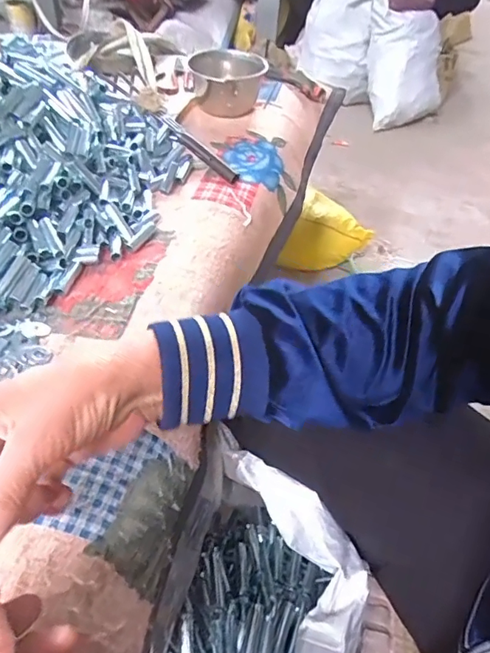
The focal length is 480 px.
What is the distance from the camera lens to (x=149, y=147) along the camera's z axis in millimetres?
626

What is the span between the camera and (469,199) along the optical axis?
156.7 cm

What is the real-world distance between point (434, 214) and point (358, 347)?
1.385m

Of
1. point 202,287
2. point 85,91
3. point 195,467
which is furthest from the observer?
point 85,91

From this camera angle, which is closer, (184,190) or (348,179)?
(184,190)

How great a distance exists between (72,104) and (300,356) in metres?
0.444

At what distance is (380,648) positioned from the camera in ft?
1.410

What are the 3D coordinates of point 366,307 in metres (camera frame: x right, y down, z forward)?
(0.078, -0.012, 0.310)

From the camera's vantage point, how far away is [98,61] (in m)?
0.823

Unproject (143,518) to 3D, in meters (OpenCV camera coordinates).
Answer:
(-0.069, 0.132, 0.332)

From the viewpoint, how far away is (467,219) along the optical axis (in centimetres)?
150.2

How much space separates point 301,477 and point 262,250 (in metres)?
0.269

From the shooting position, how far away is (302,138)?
0.776m

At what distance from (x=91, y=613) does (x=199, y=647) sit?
18.5 centimetres

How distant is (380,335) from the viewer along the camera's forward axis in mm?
308

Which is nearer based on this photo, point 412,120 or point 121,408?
point 121,408

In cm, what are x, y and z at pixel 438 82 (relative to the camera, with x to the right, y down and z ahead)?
(85.9, -108.4, 215.7)

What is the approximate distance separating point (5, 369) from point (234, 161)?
0.403 metres

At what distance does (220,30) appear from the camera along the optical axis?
7.349 ft

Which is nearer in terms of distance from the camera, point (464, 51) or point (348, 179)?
point (348, 179)

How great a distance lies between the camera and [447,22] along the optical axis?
2231 mm

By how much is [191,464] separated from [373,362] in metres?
0.176

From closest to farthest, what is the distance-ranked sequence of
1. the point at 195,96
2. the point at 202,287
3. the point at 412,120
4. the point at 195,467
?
the point at 195,467
the point at 202,287
the point at 195,96
the point at 412,120
